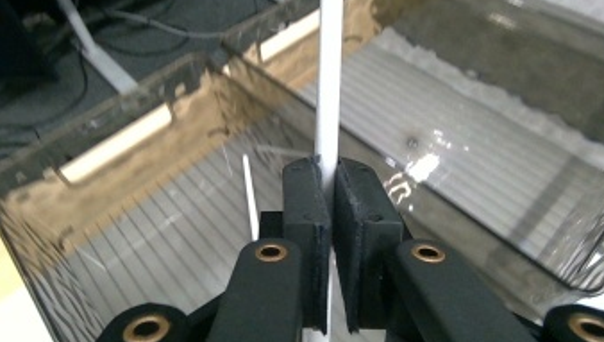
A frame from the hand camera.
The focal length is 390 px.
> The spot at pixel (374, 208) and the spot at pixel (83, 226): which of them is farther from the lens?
the spot at pixel (83, 226)
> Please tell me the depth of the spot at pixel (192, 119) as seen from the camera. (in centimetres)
29.4 cm
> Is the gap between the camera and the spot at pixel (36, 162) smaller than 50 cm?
yes
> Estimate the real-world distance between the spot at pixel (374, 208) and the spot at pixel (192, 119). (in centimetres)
23.8 cm
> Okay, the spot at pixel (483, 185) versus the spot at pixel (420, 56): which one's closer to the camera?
the spot at pixel (483, 185)
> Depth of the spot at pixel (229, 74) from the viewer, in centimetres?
26.3 cm
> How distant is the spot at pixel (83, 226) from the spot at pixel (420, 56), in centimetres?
31.4 cm
